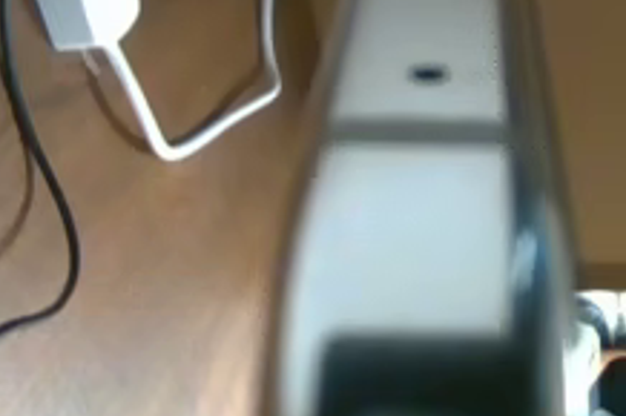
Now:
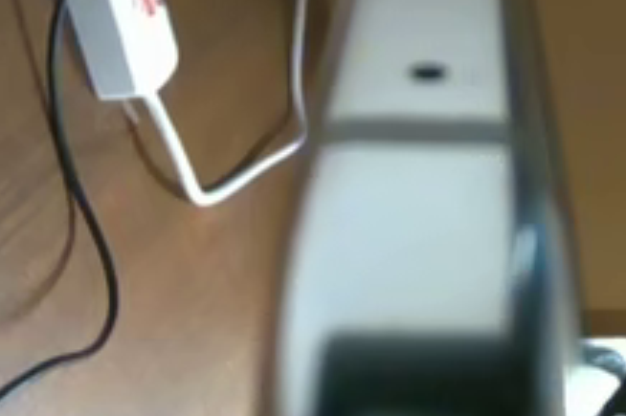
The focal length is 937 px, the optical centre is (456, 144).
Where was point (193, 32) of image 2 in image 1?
out of view
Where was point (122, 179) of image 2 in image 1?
[81, 133]
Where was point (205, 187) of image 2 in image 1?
[171, 141]
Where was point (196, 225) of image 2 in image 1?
[162, 180]
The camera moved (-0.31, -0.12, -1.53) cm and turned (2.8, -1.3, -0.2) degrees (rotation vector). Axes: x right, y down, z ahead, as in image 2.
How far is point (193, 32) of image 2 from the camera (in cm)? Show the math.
Same point in image 1: out of view, so can't triangulate
Estimated depth ≈ 60.7 cm
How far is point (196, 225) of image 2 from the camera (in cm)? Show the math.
Same point in image 1: (162, 180)
Lens distortion: small
Corrected for the turn = (162, 180) rotated by (-2.8, 1.3, 0.2) degrees = (184, 225)
Parallax in x = 184 - 196 = -12 px
Pixels from centre = 184 - 456 = -272 px
Depth = (focal length × move right - pixels from centre × move ahead) / parallax = (937 × (-0.31) - (-272) × (-1.53)) / (-12) = (-290.47 - 416.16) / (-12) = -706.63 / (-12) = 58.9 cm
